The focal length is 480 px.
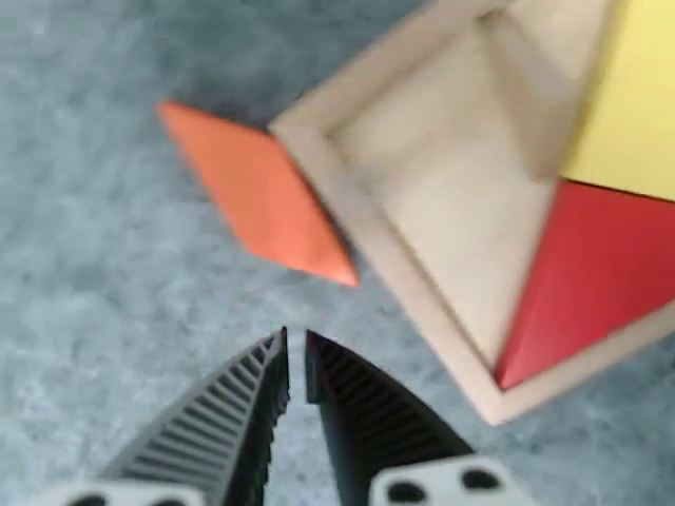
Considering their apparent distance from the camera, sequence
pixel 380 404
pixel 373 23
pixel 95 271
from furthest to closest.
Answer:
pixel 95 271
pixel 373 23
pixel 380 404

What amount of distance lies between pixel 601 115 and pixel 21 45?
0.142m

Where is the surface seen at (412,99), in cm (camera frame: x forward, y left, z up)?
(12.4, -2.2, 3.8)

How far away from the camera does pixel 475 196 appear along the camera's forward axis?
0.136m

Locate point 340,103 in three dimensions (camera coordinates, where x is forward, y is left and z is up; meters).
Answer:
(0.117, -0.003, 0.035)

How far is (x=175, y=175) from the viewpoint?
13.7 centimetres

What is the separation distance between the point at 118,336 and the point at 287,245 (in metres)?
0.070

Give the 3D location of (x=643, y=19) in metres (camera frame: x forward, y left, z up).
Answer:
(0.105, -0.070, 0.050)

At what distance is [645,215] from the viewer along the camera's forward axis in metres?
0.131

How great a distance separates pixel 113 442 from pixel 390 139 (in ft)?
0.504

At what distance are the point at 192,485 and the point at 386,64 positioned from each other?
0.095 metres

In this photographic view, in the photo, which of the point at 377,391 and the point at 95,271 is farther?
the point at 95,271

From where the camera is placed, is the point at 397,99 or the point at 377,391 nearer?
the point at 377,391

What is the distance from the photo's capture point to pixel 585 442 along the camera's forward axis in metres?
0.183

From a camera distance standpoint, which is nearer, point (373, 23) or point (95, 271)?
point (373, 23)

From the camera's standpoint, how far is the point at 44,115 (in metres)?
0.125

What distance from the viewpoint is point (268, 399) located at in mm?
101

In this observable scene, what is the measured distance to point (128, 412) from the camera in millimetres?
176

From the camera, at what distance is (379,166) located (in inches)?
5.14

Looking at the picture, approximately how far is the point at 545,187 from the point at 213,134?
0.304 ft

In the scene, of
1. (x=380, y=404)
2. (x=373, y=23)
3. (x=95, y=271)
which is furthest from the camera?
(x=95, y=271)

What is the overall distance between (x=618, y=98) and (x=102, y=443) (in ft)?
0.666

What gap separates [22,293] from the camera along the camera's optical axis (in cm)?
15.4
